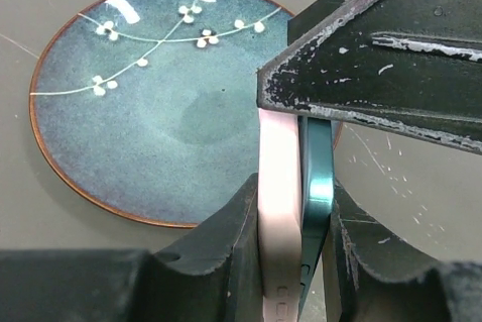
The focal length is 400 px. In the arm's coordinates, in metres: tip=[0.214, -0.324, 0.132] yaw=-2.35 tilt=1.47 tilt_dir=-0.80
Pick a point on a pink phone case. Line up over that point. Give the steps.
Pink phone case: at (278, 224)
Where the gripper would land: (294, 183)
Offset right in the image: about -0.009 m
Offset up in the image: about -0.029 m
Image right, in the arm's axes = (cos(yaw), sin(yaw)) = (cos(-2.35), sin(-2.35)) = (-0.703, -0.711)
Image up, in the arm's axes = (-sin(yaw), cos(yaw)) = (0.711, -0.703)
Move = offset right * image right + offset up * image up = -0.009 * (-0.703, -0.711) + (-0.029) * (0.711, -0.703) = (-0.014, 0.027) m
Goal = tip + move = (0.214, -0.324) + (-0.014, 0.027) = (0.200, -0.297) m
Distance to move = sqrt((-0.014)^2 + 0.027^2) = 0.030 m
Lined up to begin with (within 0.02 m)? 0.030 >= 0.02, so no
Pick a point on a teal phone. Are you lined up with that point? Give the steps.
Teal phone: at (317, 183)
Where the gripper would land: (294, 183)
Offset right in the image: about 0.000 m
Offset up in the image: about -0.020 m
Image right, in the arm's axes = (cos(yaw), sin(yaw)) = (cos(-2.35), sin(-2.35)) = (-0.703, -0.711)
Image up, in the arm's axes = (-sin(yaw), cos(yaw)) = (0.711, -0.703)
Move = offset right * image right + offset up * image up = 0.000 * (-0.703, -0.711) + (-0.020) * (0.711, -0.703) = (-0.014, 0.014) m
Goal = tip + move = (0.214, -0.324) + (-0.014, 0.014) = (0.200, -0.310) m
Distance to move = sqrt((-0.014)^2 + 0.014^2) = 0.01980 m
Lined up (within 0.02 m)? 0.01980 < 0.02, so yes
